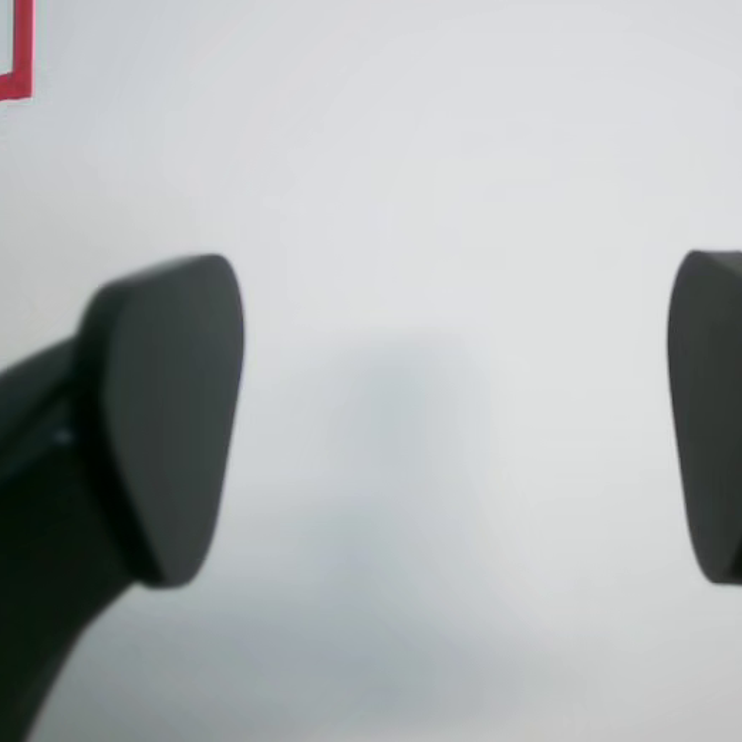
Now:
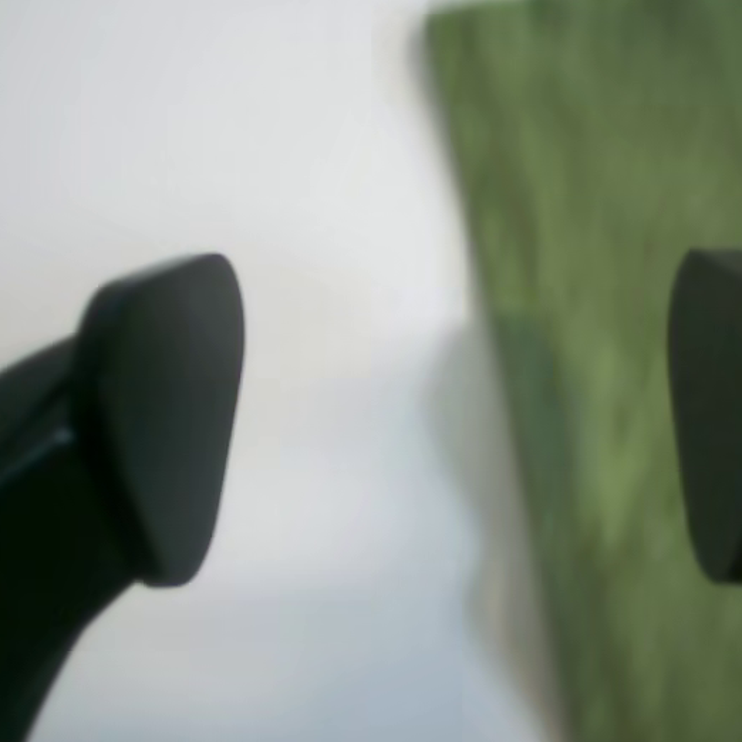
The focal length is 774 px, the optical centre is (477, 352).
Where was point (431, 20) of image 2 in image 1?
out of view
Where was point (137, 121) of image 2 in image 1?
out of view
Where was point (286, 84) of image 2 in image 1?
out of view
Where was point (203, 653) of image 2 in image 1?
[627, 394]
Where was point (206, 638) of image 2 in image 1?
[629, 383]
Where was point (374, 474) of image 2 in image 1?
out of view
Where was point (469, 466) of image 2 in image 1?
out of view
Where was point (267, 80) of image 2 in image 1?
out of view
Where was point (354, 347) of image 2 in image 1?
out of view
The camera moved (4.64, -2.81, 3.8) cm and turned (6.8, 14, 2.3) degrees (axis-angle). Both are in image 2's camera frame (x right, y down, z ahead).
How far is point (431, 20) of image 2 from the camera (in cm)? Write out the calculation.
Match in image 1: out of view, so can't triangulate
Estimated depth ≈ 17.8 cm
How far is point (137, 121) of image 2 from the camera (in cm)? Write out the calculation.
Match in image 1: out of view, so can't triangulate
Estimated depth ≈ 18.0 cm
